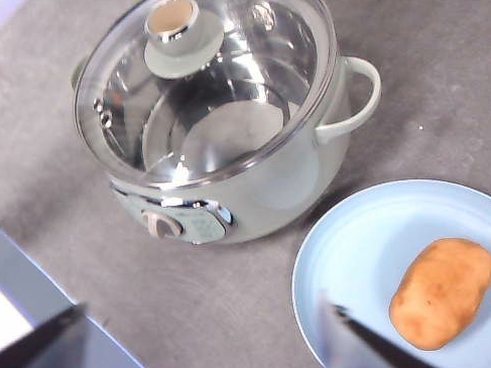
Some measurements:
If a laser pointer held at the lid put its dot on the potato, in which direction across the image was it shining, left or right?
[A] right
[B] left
A
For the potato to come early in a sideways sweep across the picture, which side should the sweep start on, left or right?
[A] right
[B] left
A
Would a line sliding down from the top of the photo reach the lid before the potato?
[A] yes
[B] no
A
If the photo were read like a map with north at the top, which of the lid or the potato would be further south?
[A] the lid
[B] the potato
B
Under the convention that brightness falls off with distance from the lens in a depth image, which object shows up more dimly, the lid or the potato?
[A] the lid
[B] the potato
A
